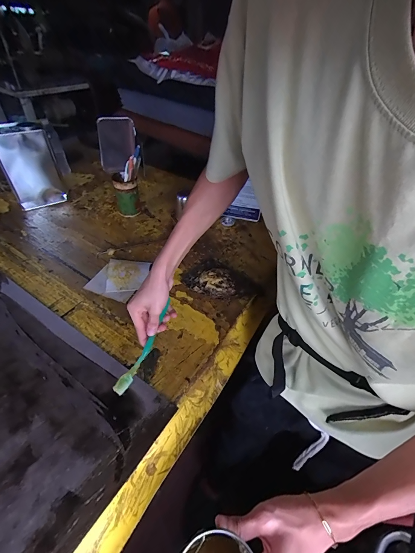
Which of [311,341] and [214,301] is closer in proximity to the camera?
[311,341]

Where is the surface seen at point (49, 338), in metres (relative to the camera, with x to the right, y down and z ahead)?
(-0.320, 0.124, 0.541)

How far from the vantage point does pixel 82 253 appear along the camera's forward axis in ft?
2.43

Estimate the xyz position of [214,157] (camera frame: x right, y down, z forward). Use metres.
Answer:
(0.010, -0.155, 0.348)

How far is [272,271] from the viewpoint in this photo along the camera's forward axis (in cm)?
72.7

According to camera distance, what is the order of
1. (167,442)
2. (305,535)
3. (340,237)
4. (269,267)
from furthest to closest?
(269,267) → (167,442) → (305,535) → (340,237)

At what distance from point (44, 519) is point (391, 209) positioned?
1.711ft

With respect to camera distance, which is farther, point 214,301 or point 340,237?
point 214,301

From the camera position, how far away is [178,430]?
457mm

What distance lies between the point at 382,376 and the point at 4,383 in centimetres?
58.4

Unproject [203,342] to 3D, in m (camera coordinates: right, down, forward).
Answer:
(-0.007, 0.136, 0.555)

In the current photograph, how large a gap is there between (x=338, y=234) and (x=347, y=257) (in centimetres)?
2.3

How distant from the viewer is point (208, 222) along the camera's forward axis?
46.6 centimetres

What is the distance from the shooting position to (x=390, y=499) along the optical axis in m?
0.26

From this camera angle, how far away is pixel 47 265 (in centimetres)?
69.9

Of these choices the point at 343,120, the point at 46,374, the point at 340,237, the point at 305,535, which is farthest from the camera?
the point at 46,374

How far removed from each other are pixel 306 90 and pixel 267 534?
0.39 meters

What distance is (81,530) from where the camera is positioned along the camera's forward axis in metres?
0.34

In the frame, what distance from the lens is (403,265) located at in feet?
0.61

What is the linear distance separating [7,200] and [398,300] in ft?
3.76

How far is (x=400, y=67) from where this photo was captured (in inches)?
5.47

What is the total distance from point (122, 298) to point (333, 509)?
0.53 m

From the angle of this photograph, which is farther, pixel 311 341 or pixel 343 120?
pixel 311 341
